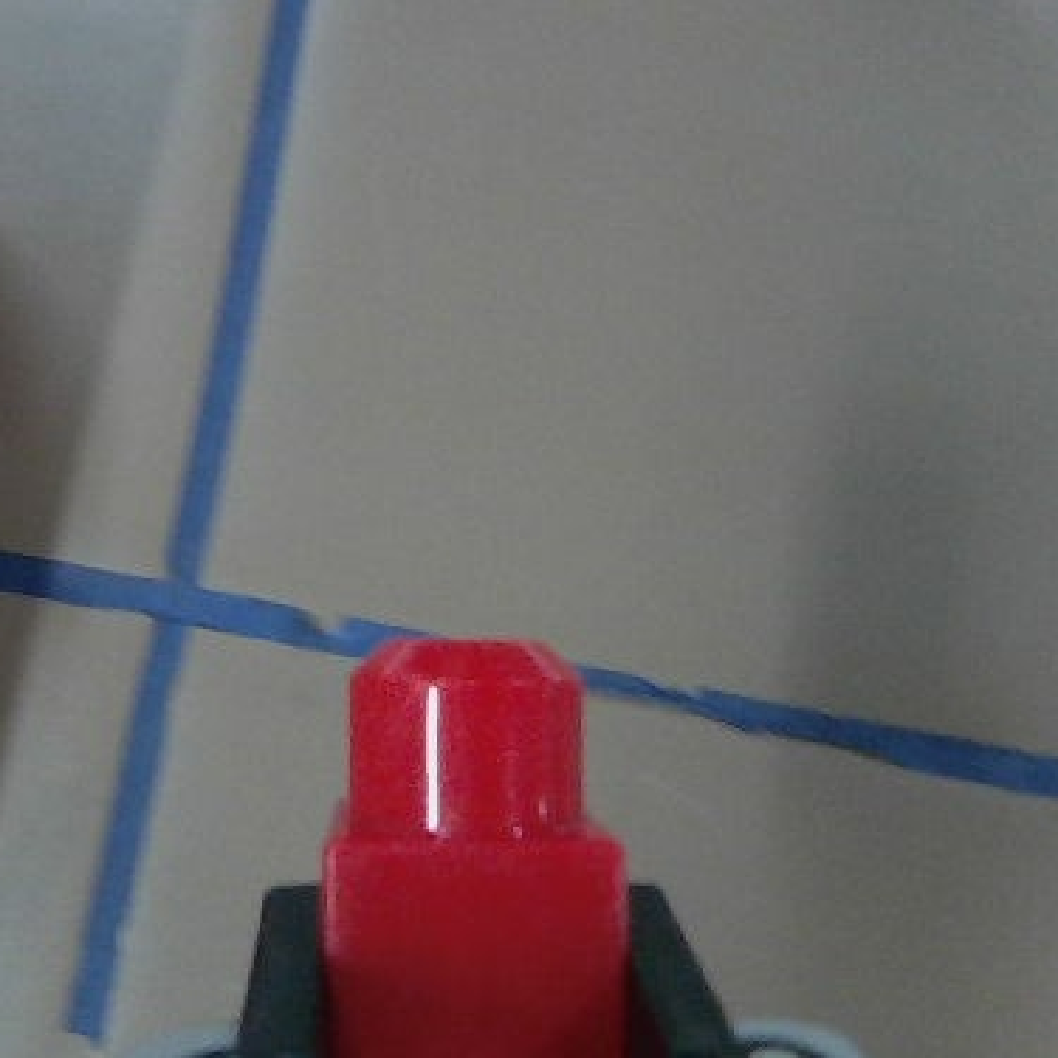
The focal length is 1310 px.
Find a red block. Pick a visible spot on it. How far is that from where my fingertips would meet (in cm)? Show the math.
Where the fingertips would meet: at (463, 966), depth ≈ 16.0 cm
Red block: at (478, 918), depth ≈ 12.8 cm
Ahead = object depth - fingertip depth = 12.8 - 16.0 = -3.2 cm
Right of the fingertips ≈ -0.1 cm
Down from the fingertips ≈ -1.6 cm
Straight-line distance = sqrt(ahead^2 + right^2 + down^2) = sqrt((-3.2)^2 + (-0.1)^2 + (-1.6)^2) = 3.6 cm
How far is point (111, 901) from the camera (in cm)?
31.3
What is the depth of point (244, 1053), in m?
0.12
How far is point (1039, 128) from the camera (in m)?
0.35
